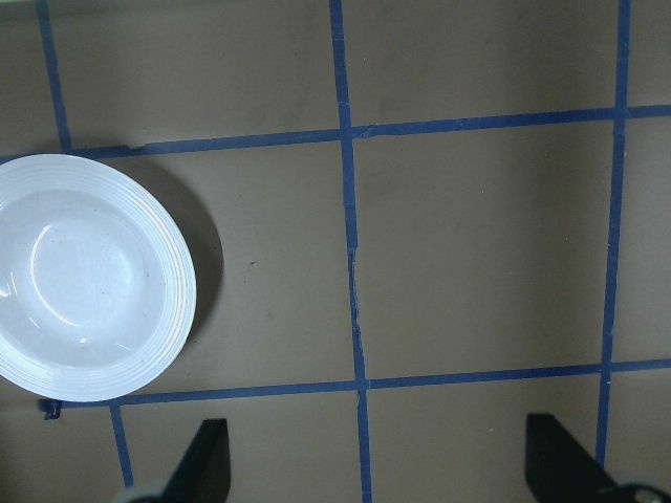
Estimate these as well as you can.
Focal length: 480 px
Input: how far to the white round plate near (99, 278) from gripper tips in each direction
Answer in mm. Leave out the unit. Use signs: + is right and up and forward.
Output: [-230, 8, 284]
